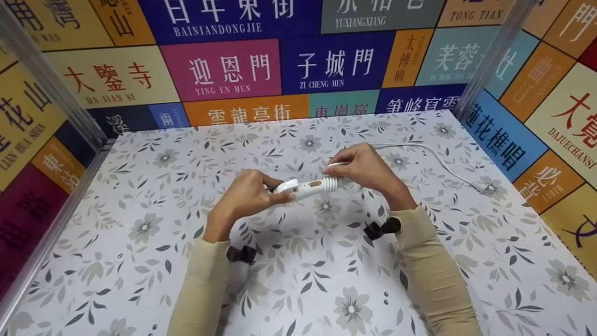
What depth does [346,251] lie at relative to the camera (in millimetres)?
520

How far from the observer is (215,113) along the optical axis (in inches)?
31.28

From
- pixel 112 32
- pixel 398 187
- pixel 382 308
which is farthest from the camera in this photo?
pixel 112 32

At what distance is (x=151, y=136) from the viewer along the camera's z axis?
0.792 m

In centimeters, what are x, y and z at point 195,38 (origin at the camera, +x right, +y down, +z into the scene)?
(-24.6, -33.9, 62.4)

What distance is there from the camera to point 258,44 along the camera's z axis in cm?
64.8

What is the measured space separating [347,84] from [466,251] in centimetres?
53.7

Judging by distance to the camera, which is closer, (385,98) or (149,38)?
(149,38)

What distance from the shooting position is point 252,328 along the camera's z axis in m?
0.432

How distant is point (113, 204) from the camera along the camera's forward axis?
2.035 feet

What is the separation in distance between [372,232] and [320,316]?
0.178m

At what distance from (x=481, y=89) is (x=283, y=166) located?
0.676 meters

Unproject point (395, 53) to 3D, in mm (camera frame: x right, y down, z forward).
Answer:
(291, -337, 698)

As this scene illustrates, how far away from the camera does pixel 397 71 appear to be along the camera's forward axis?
2.419 ft

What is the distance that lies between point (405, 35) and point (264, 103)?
1.440ft

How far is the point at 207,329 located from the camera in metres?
0.375

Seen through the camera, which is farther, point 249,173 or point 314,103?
point 314,103

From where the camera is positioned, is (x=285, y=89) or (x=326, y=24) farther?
(x=285, y=89)

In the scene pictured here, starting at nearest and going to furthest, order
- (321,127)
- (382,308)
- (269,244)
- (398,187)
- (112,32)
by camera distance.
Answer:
1. (398,187)
2. (382,308)
3. (269,244)
4. (112,32)
5. (321,127)

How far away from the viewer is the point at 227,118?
0.806 metres

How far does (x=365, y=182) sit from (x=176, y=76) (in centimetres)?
60.4

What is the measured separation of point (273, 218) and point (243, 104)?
0.398m

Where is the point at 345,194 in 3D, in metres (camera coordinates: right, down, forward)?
(0.132, 0.057, 0.617)
